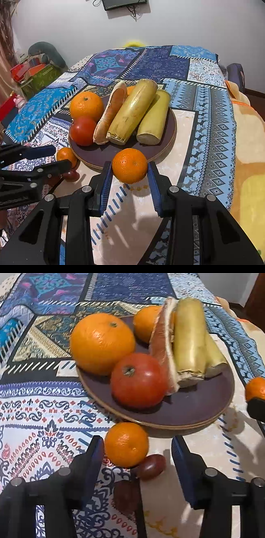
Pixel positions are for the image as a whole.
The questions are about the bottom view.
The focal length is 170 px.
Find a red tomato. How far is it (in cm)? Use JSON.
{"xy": [138, 381], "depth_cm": 12.9}
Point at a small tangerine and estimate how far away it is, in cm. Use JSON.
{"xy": [260, 389], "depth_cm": 11.8}
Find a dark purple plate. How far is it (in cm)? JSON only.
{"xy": [193, 409], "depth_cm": 16.8}
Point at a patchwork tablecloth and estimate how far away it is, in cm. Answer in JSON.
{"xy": [28, 398], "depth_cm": 15.7}
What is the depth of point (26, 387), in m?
0.162
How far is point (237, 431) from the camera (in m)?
0.170
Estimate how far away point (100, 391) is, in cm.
15.7
